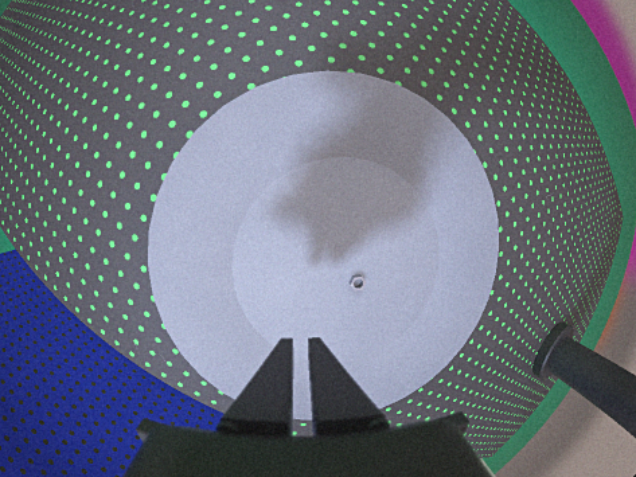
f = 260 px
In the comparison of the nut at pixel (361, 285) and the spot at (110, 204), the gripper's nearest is the nut at pixel (361, 285).
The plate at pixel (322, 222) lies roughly 3.2 inches from the fingertips.
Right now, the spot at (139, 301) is 5.4 inches from the gripper tips.
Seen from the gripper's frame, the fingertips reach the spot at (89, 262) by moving 6.7 inches to the left, 0.9 inches up and 2.1 inches forward.
